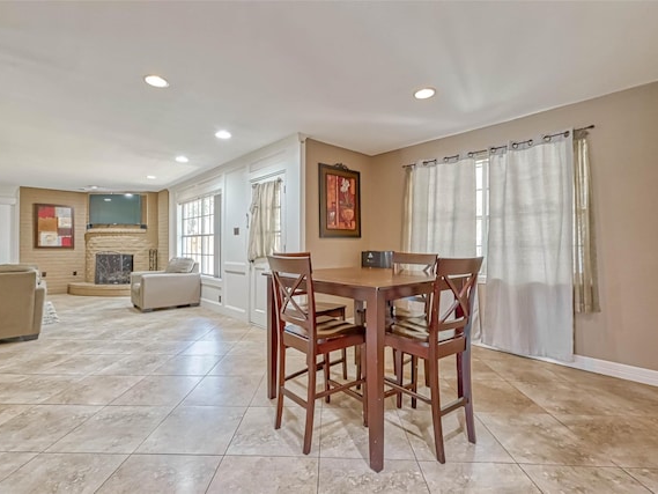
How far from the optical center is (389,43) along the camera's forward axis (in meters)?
2.01

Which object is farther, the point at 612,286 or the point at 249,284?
the point at 249,284

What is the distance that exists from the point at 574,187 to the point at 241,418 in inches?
127

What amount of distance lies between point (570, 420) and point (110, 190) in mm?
8549

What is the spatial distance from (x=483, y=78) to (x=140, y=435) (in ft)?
10.8

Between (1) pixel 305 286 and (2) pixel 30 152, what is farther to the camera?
(2) pixel 30 152

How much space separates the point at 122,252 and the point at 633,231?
28.4 feet

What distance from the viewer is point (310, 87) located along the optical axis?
8.32ft

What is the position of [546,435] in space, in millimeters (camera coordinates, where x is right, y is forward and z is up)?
(1208, 1844, -1052)

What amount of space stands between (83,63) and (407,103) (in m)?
2.48

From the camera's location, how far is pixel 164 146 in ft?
13.2

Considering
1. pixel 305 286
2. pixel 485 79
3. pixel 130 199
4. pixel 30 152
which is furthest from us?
pixel 130 199

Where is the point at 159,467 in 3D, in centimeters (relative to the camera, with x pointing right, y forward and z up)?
(-81, 149, -105)

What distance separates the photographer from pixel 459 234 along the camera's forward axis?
359cm

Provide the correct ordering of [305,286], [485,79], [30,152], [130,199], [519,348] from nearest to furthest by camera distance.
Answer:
[305,286] → [485,79] → [519,348] → [30,152] → [130,199]

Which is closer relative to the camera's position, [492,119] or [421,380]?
[421,380]

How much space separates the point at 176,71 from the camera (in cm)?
226

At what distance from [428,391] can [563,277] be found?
64.4 inches

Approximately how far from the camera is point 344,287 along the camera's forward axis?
5.60ft

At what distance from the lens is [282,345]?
1.89 meters

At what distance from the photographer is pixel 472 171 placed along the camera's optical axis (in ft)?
11.6

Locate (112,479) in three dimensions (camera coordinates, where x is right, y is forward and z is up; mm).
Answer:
(-976, 1404, -1047)

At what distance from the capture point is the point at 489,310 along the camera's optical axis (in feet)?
11.0
